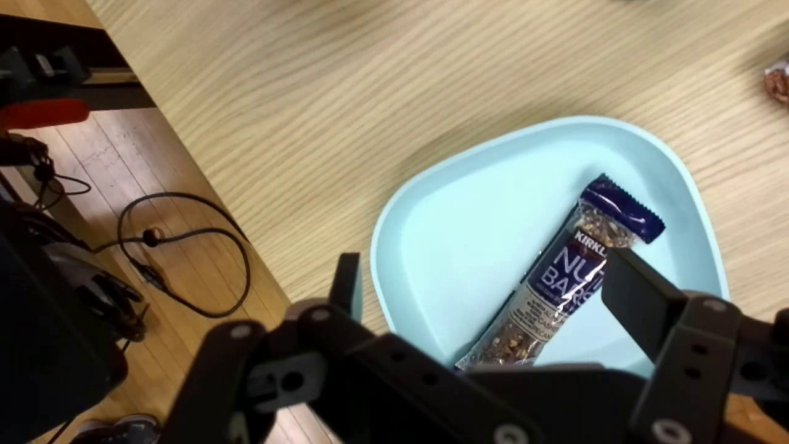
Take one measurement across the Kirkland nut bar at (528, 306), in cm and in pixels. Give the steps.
Actual size ≈ 14.2 cm
Edge pixels: (470, 365), (634, 199)
Size in pixels = √((634 - 470)² + (365 - 199)²) = 233 px
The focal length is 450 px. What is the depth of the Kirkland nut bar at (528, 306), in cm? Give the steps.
Distance from the camera = focal length × actual size / size in pixels = 450 × 14.2 / 233 = 27.4 cm
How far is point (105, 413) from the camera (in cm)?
143.4
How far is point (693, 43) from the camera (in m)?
0.24
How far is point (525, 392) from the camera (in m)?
0.09
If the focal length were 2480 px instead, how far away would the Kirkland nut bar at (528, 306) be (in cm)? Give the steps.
Distance from the camera = focal length × actual size / size in pixels = 2480 × 14.2 / 233 = 151.1 cm
